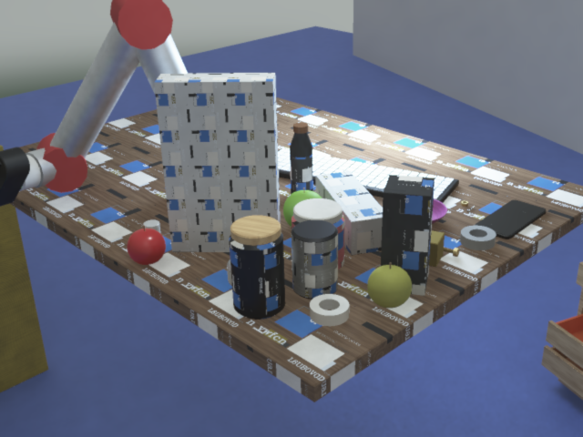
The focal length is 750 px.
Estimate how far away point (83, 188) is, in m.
1.620
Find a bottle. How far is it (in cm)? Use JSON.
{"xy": [301, 159], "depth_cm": 151.3}
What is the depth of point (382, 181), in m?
1.576
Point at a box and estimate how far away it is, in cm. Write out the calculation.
Location: (217, 154)
Edges: (214, 73), (220, 251)
Apparent size = √((220 - 214)² + (251 - 73)²) = 178 px
Real size ≈ 31.9 cm
Distance = focal length × real size / apparent size = 750 × 31.9 / 178 = 134.4 cm
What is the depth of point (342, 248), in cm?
126.5
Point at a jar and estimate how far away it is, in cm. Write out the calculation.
Location: (257, 267)
Edges: (254, 216), (260, 318)
Apparent size = √((260 - 254)² + (318 - 216)²) = 102 px
Real size ≈ 15.7 cm
Distance = focal length × real size / apparent size = 750 × 15.7 / 102 = 115.4 cm
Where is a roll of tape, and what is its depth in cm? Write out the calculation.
Location: (477, 238)
Edges: (460, 238), (495, 238)
Apparent size = 495 - 460 = 35 px
Real size ≈ 6.0 cm
Distance = focal length × real size / apparent size = 750 × 6.0 / 35 = 128.6 cm
